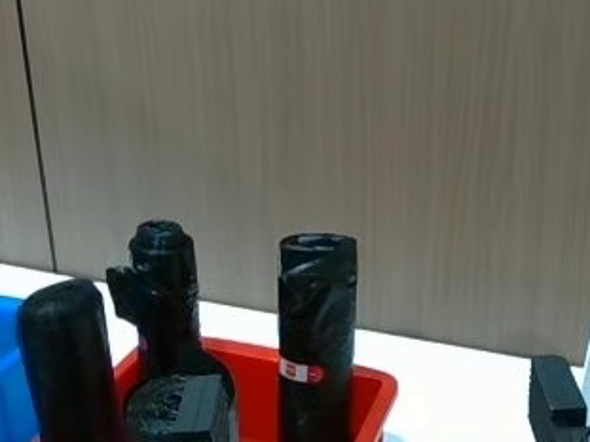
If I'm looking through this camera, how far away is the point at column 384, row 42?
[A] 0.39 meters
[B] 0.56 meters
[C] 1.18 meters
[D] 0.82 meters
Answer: [B] 0.56 meters
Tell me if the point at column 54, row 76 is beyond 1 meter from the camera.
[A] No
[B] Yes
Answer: [A] No
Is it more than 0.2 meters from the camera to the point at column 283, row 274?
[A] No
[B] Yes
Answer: [B] Yes
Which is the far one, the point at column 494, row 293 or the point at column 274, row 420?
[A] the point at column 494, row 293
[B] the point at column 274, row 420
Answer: [A] the point at column 494, row 293
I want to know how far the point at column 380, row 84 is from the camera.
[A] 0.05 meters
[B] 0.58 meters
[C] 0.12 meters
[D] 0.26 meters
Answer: [B] 0.58 meters
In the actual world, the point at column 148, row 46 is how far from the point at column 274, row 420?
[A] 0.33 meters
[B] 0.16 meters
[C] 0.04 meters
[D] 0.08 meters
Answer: [A] 0.33 meters
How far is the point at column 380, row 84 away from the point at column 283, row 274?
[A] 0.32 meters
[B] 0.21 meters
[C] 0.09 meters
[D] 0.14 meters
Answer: [B] 0.21 meters
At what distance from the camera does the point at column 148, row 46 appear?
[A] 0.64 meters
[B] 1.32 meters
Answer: [A] 0.64 meters
